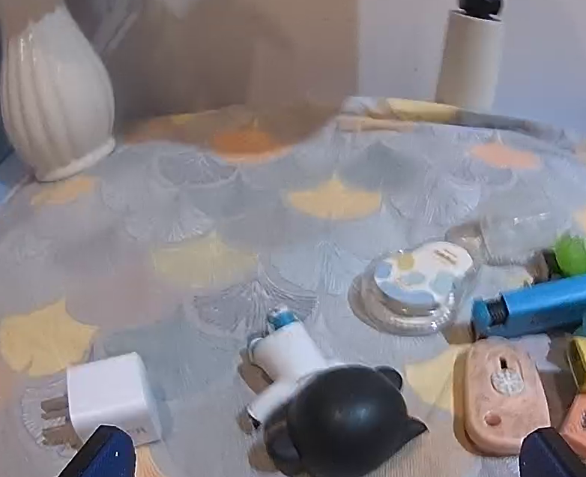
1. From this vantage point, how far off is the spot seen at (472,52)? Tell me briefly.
About 12.2 in from the camera.
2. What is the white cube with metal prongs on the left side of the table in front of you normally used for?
It is normally plugged into a wall outlet to charge electronic devices.
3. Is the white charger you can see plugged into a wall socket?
No, it is lying on the table with its prongs exposed.
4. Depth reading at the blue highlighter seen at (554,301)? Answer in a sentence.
The depth is 6.7 in.
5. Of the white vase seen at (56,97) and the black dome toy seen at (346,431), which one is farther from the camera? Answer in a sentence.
The white vase is the more distant one.
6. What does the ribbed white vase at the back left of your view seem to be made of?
It seems to be made of glazed ceramic.
